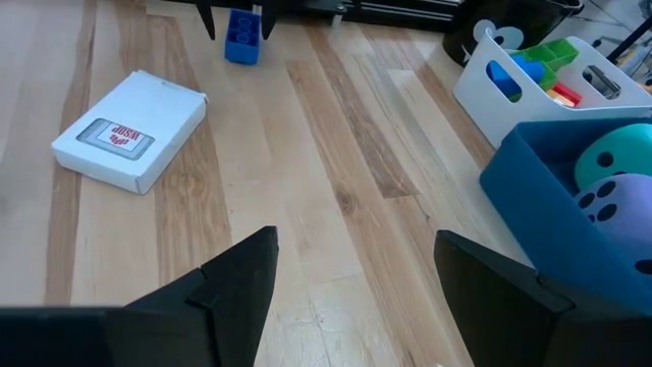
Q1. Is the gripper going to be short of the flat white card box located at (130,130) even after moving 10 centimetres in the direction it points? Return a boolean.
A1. True

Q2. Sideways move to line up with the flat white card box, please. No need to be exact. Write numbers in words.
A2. Left: fifteen centimetres

